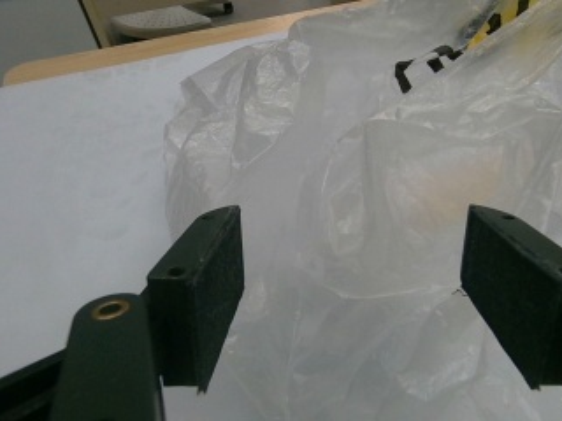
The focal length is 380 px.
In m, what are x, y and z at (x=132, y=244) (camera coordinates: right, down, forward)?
(-0.082, 0.019, 0.220)

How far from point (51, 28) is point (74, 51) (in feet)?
0.27

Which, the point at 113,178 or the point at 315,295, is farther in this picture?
the point at 113,178

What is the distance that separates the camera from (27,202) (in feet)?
0.82

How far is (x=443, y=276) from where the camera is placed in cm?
18.0

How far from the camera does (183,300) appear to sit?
2.78 inches

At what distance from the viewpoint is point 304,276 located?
18.5 cm

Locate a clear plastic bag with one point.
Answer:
[399,192]

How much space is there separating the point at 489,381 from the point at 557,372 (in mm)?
96

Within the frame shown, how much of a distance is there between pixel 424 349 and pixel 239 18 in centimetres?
204.7

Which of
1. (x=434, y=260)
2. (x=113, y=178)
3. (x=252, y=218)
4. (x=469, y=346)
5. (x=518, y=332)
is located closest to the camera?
(x=518, y=332)

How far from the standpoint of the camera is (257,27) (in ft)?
1.48

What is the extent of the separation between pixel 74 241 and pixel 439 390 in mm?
203

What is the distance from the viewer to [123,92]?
0.34m

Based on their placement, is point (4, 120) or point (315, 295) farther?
point (4, 120)

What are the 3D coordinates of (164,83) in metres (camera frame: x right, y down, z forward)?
(-0.102, -0.112, 0.345)

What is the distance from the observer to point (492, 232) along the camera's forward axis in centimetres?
8.7

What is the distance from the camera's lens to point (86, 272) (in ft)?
0.69
